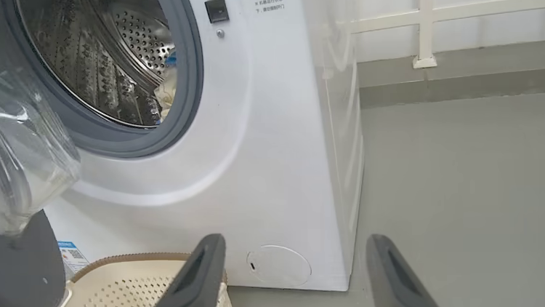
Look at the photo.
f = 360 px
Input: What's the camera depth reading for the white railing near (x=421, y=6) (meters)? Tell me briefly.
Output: That's 1.063 m.
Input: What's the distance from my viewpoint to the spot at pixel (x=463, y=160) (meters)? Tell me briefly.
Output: Its depth is about 0.837 m.
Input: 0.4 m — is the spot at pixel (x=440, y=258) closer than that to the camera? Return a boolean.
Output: false
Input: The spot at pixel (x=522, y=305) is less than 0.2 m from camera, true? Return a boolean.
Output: false
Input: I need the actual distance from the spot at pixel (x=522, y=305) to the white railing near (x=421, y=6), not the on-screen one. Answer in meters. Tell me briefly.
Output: I'd say 0.869 m.
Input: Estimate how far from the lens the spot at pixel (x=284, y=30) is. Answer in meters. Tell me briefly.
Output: The spot at pixel (x=284, y=30) sits about 0.358 m away.
